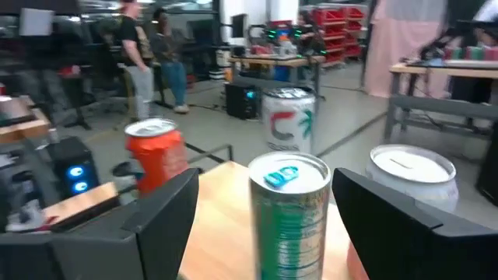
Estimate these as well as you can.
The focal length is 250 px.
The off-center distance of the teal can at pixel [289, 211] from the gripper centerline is 1.4 centimeters right.
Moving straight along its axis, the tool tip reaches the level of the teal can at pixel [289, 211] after 2.8 centimeters.
